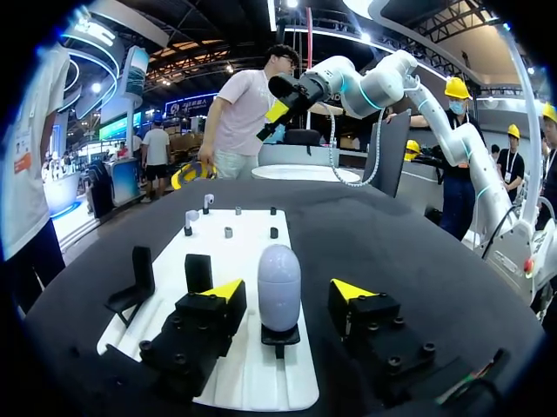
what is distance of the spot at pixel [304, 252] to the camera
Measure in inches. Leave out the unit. 8.4
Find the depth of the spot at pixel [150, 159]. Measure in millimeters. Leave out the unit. 2068
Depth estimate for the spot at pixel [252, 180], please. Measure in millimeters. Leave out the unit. 635
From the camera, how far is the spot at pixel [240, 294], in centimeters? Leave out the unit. 9.8
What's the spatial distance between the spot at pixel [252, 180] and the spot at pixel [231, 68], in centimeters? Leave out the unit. 590.5
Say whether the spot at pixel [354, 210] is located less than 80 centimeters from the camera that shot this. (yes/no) yes
